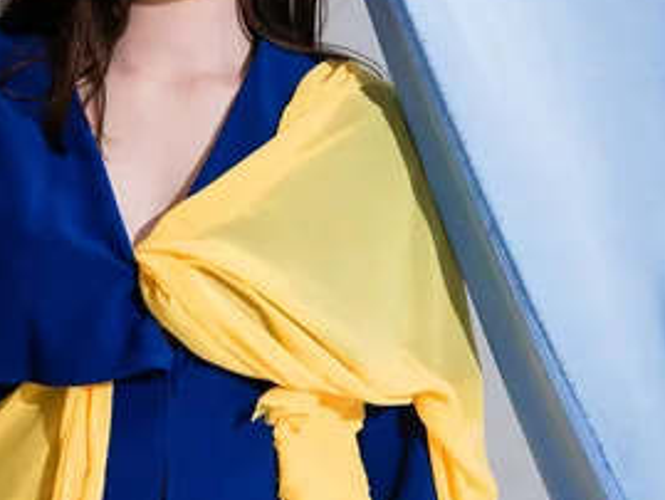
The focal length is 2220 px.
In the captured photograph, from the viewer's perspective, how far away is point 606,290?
153 centimetres

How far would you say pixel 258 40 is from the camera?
174cm

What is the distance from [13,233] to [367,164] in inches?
10.5

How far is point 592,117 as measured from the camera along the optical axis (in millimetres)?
1531

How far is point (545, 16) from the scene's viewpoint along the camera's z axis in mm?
1532

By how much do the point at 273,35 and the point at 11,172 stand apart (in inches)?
10.5

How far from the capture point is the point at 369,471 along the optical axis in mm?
1683

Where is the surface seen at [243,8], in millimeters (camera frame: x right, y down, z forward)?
(-70, -189, 1737)

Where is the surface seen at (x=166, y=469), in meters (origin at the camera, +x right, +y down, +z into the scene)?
(-0.12, 0.15, 1.59)

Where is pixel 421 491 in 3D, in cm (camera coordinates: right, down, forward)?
(7, 18, 166)

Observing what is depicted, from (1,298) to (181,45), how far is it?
0.25m

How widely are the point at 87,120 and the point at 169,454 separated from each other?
26 centimetres

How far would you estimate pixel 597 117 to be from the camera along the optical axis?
1531 millimetres

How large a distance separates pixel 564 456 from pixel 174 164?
0.36 meters

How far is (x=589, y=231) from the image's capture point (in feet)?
5.00

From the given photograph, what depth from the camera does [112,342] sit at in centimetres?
156

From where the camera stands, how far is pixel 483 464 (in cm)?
167

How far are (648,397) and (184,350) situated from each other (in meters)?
0.33
